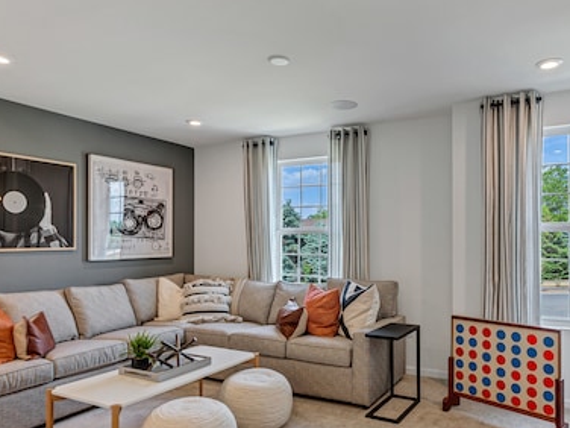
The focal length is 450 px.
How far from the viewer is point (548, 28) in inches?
94.6

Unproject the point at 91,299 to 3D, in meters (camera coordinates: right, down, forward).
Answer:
(-1.73, 0.80, 4.32)

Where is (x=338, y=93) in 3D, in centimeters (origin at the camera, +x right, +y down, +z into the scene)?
(45, -97, 368)

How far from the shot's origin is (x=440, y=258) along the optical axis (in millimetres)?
4163

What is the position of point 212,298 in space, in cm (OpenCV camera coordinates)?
(-74, 90, 484)

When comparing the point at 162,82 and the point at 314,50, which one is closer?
the point at 314,50

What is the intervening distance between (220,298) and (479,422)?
9.37ft

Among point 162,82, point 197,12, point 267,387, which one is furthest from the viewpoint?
point 162,82

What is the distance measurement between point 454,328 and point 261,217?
2.57 meters

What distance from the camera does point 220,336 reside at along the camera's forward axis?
4225mm

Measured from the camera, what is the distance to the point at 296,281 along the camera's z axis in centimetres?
520

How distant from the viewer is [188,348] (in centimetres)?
381

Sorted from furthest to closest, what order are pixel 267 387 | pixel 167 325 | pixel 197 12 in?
1. pixel 167 325
2. pixel 267 387
3. pixel 197 12

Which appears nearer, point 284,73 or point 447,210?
point 284,73

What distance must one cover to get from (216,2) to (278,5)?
30 cm

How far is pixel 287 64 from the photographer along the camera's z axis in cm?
312

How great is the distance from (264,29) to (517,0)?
1341 mm

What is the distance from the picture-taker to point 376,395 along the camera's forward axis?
138 inches

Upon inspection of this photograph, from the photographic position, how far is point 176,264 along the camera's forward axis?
5675 millimetres

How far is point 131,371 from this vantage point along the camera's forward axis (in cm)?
295

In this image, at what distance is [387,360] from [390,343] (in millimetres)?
236

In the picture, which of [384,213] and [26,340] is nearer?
[26,340]

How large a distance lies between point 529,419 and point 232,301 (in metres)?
3.10
